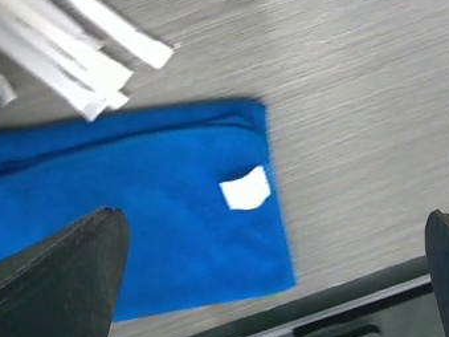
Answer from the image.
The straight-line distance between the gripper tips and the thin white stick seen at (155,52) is 189 mm.
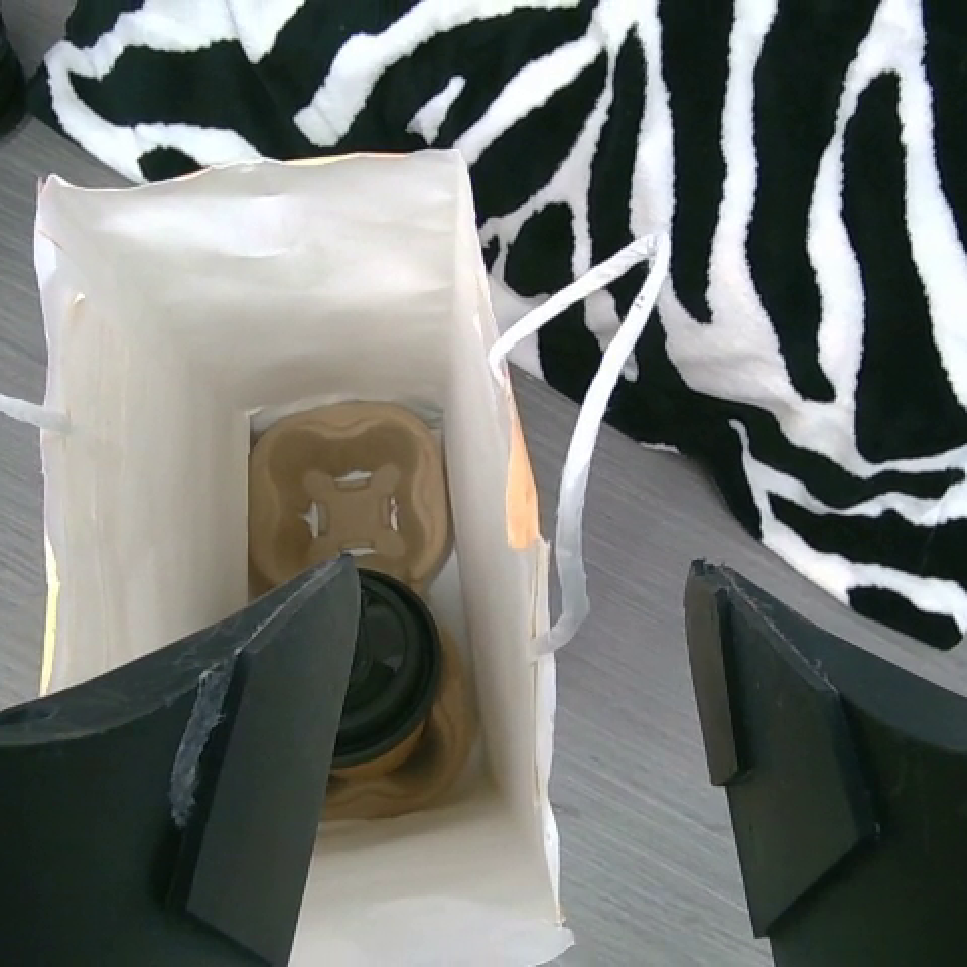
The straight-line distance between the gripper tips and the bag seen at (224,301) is 187 mm.
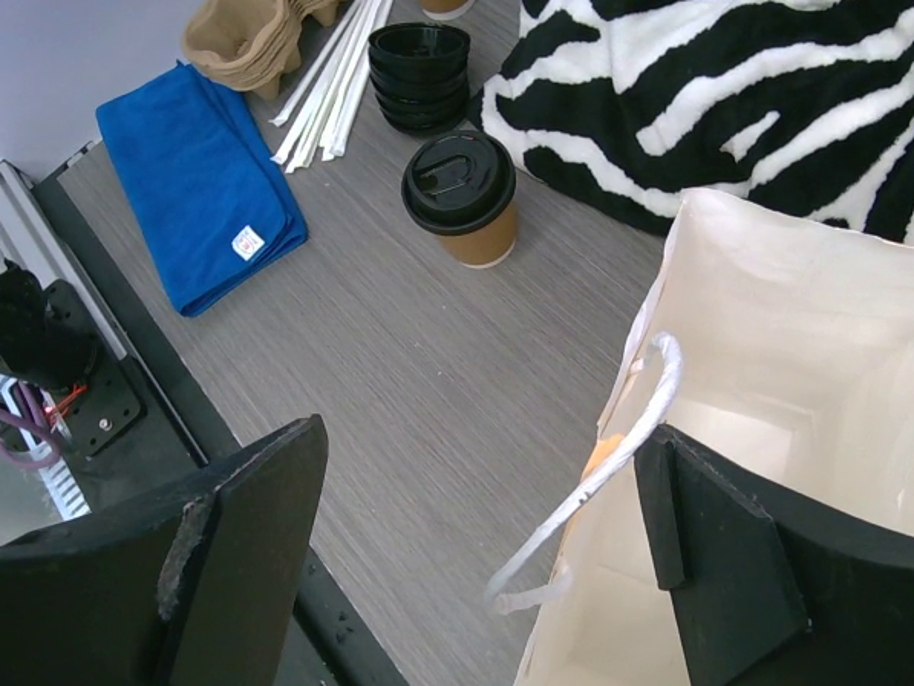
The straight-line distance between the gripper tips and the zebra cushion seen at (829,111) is 321 mm.
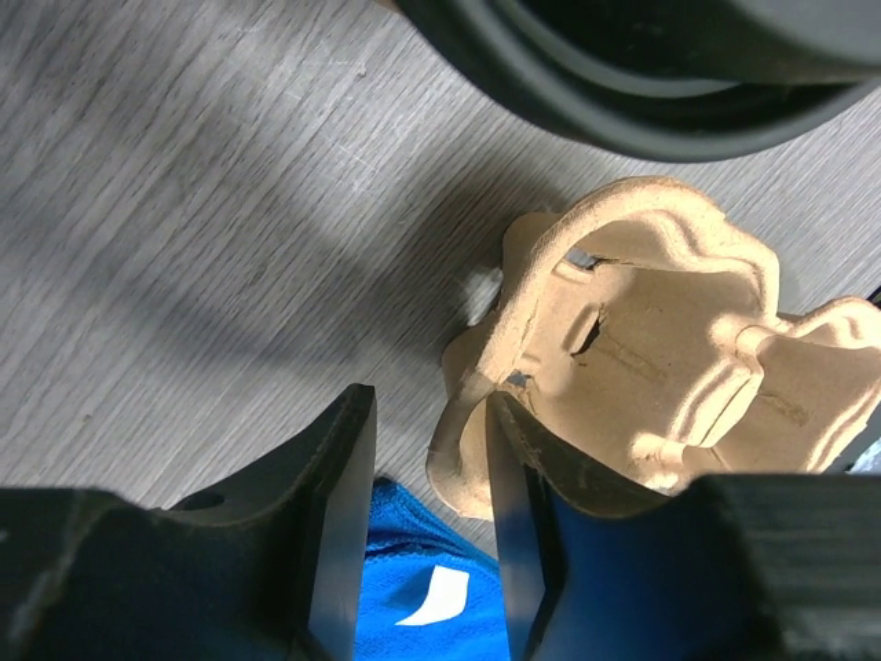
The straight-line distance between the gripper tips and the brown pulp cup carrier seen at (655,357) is 86 mm.
